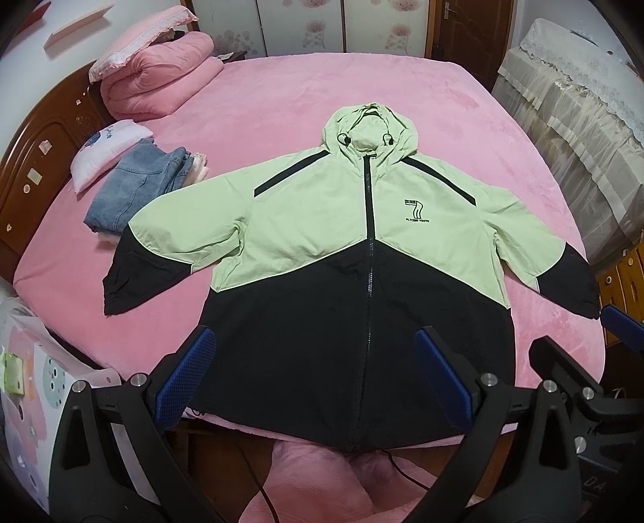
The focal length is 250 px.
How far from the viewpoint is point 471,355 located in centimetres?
36.6

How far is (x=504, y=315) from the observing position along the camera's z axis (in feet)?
1.312

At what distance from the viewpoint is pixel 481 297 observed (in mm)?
430

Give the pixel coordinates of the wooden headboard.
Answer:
(44, 161)

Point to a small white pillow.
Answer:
[105,149]

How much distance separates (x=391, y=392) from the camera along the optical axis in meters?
0.352

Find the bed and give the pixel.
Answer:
(282, 93)

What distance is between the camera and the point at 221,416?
34.3cm

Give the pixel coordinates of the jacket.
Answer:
(322, 225)

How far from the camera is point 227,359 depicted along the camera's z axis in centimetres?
39.6

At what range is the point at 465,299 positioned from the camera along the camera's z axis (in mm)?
429

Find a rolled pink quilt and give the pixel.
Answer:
(161,81)

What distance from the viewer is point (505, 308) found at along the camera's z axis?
16.03 inches
